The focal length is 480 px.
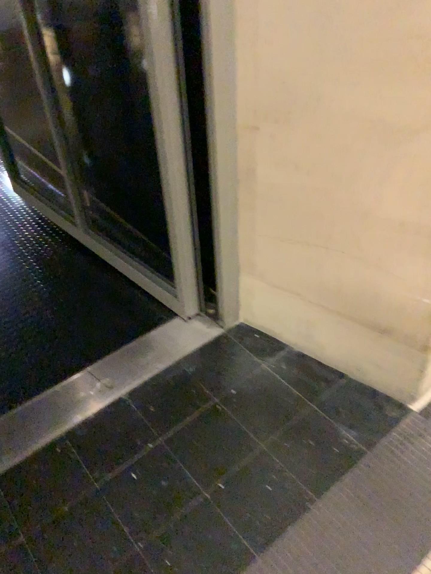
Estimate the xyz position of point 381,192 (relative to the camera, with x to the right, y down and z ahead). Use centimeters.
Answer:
(37, -20, 106)

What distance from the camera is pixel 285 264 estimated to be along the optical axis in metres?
1.38

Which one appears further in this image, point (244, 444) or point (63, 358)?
point (63, 358)

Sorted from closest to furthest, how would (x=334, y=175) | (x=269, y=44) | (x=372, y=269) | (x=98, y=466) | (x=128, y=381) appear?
(x=269, y=44), (x=334, y=175), (x=372, y=269), (x=98, y=466), (x=128, y=381)

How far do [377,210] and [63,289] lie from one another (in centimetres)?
128

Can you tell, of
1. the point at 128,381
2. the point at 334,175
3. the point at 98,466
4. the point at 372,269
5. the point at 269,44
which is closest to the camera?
the point at 269,44

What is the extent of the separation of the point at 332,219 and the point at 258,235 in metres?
0.26

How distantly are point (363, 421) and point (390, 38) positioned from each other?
96 cm

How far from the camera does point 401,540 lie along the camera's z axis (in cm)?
109

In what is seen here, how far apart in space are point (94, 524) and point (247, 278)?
31.4 inches

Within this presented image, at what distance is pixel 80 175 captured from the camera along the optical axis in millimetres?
1784

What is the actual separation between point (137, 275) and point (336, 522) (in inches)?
42.5

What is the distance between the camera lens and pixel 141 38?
3.95 ft

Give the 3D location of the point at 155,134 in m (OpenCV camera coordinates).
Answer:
(-0.16, -0.40, 1.29)

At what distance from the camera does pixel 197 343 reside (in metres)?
1.61

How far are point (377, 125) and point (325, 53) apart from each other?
18 cm

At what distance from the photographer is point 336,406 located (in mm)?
1378

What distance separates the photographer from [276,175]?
1227 mm

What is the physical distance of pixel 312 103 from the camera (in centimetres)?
105

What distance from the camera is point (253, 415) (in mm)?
1370

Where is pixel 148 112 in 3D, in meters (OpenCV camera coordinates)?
(-0.18, -0.46, 1.30)

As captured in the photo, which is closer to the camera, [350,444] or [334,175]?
[334,175]

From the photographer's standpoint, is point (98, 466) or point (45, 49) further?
point (45, 49)
